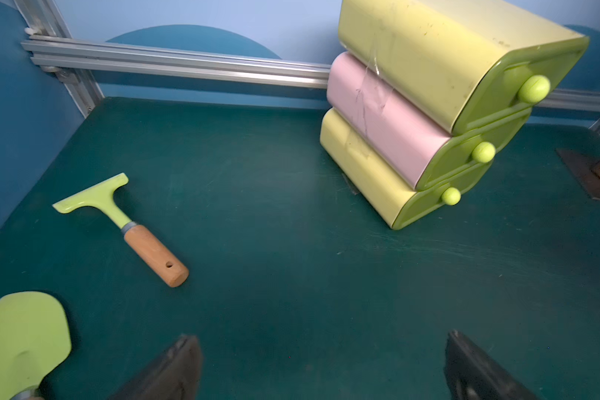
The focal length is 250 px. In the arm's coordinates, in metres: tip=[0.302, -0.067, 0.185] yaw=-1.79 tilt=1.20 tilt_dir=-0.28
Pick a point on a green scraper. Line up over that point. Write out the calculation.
Green scraper: pixel (124, 220)
Going straight down, the gripper lands at: (296, 386)
Offset right in the image ≈ -0.197 m
Offset up in the image ≈ 0.131 m
Image right, in the arm's axes = (cos(yaw), sin(yaw)) = (cos(-1.79), sin(-1.79)) = (-0.217, -0.976)
Image up, in the arm's axes = (-sin(yaw), cos(yaw)) = (0.976, -0.217)
Move = offset right · image right + offset up · image up = -0.197 · (-0.217, -0.976) + 0.131 · (0.976, -0.217) = (0.171, 0.164) m
Target = tip + move = (0.302, -0.067) + (0.171, 0.164) = (0.473, 0.097) m
Length of the move = √(0.171² + 0.164²) = 0.237 m
Lined up to begin with (within 0.02 m)? 0.237 ≥ 0.02, so no
